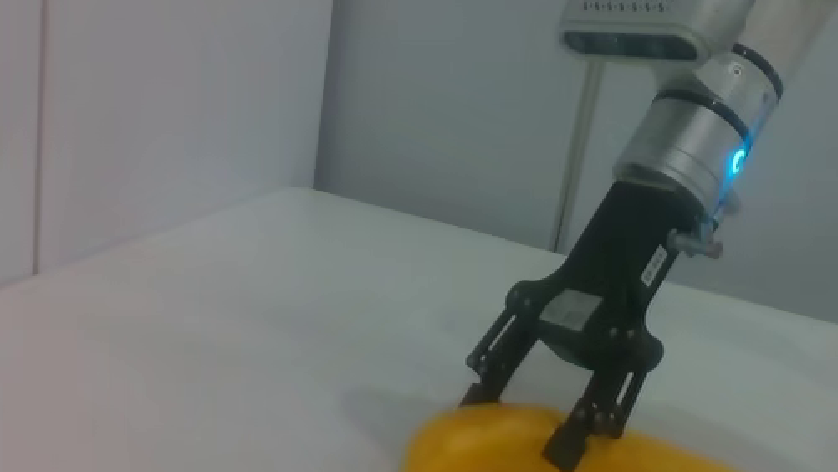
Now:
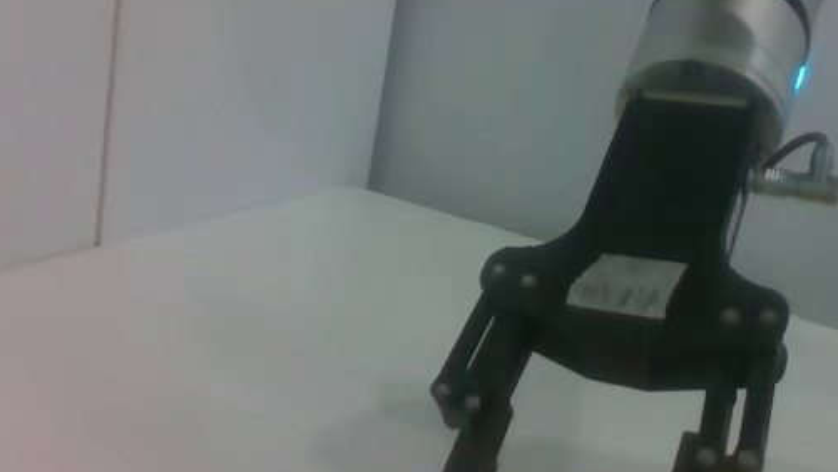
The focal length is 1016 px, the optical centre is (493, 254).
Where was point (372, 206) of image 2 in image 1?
[321, 208]
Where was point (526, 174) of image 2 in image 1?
[477, 167]
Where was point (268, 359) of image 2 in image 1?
[227, 390]
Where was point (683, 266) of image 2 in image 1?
moved
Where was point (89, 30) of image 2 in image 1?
[15, 51]
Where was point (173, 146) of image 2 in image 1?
[110, 163]
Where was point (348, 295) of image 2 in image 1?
[305, 310]
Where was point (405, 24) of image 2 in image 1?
[345, 17]
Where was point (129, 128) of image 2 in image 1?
[63, 148]
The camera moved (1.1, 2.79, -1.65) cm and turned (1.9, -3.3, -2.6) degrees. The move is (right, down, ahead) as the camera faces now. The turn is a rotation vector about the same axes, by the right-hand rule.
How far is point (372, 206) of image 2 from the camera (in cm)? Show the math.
In image 1: (321, 208)
Lens distortion: small
With the camera's turn undone = (321, 208) rotated by (-1.9, 3.3, 2.6) degrees = (382, 236)
Shift in y = 236 - 206 = 30 px
Pixels from centre = 236 - 254 = -18 px
Depth = (focal length * move down - pixels from centre * move ahead) / shift = (1016 * 2.79 - (-18) * (-1.65)) / 30 = (2834.64 - 29.7) / 30 = 2804.94 / 30 = 93.5 cm
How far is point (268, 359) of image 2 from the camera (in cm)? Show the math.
In image 1: (227, 390)
Lens distortion: small
With the camera's turn undone = (227, 390) rotated by (-1.9, 3.3, 2.6) degrees = (281, 412)
Shift in y = 412 - 359 = 53 px
Pixels from centre = 412 - 254 = 158 px
Depth = (focal length * move down - pixels from centre * move ahead) / shift = (1016 * 2.79 - 158 * (-1.65)) / 53 = (2834.64 - (-260.7)) / 53 = 3095.34 / 53 = 58.4 cm
